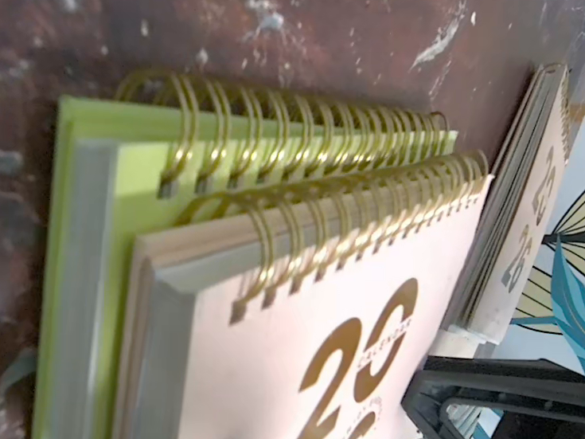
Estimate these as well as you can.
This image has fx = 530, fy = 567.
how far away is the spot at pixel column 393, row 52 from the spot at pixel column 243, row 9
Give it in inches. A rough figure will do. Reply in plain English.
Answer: approx 3 inches
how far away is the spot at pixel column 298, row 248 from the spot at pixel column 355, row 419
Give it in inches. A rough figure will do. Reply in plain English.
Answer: approx 3 inches
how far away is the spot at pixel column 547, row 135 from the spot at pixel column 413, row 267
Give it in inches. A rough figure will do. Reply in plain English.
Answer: approx 8 inches
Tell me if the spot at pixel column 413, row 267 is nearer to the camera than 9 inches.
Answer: Yes.
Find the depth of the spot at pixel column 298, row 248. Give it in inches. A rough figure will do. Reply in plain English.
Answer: Depth: 4 inches.
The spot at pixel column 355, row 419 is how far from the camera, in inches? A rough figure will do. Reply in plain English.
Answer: Looks like 6 inches.
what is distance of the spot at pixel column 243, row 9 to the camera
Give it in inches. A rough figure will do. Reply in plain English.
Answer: Estimated at 4 inches.
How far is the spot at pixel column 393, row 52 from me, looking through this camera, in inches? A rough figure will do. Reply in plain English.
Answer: I'd estimate 6 inches.
